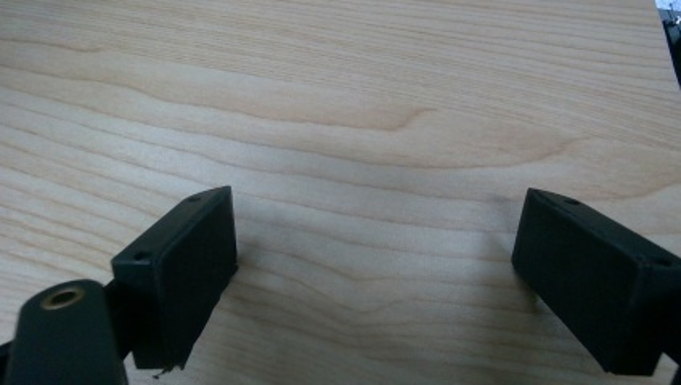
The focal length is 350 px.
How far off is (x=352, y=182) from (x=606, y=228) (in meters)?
0.067

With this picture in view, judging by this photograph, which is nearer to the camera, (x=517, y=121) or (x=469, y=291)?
(x=469, y=291)

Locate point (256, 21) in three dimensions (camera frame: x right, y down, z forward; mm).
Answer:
(-36, -74, 151)

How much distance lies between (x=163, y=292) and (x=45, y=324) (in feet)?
0.051

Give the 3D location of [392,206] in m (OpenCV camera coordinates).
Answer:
(0.016, 0.004, 0.109)

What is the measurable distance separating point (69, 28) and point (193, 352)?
0.492ft

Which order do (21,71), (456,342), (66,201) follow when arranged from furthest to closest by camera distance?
(21,71), (66,201), (456,342)

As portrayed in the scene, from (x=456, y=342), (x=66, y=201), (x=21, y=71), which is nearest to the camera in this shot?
(x=456, y=342)

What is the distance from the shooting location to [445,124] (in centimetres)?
12.4

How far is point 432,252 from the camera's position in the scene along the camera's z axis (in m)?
0.102

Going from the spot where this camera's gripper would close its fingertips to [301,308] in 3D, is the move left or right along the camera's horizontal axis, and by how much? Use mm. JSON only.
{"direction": "left", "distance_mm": 19}

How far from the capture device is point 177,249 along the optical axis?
6.4 cm

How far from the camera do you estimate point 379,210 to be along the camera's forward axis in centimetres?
10.8

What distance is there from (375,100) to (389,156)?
0.025 meters

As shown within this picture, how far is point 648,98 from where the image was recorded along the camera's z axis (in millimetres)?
129

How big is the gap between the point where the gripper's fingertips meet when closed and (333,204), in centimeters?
1.2

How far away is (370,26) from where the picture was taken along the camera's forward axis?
0.488ft

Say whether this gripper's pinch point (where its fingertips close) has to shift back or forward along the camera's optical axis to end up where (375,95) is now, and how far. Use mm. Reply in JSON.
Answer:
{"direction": "forward", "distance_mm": 18}

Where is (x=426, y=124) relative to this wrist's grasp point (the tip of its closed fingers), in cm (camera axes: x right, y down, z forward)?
(2.2, -3.1, 1.1)

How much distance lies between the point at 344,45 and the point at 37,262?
0.421 feet

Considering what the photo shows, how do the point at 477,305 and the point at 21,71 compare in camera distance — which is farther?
the point at 21,71

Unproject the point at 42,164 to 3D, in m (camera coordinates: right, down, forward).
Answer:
(-0.101, -0.009, 0.117)

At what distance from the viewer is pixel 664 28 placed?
0.484ft

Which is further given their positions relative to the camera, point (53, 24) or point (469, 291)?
point (53, 24)

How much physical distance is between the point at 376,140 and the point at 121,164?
0.285ft

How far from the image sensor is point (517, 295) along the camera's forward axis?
9.6cm

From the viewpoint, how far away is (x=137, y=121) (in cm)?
12.6
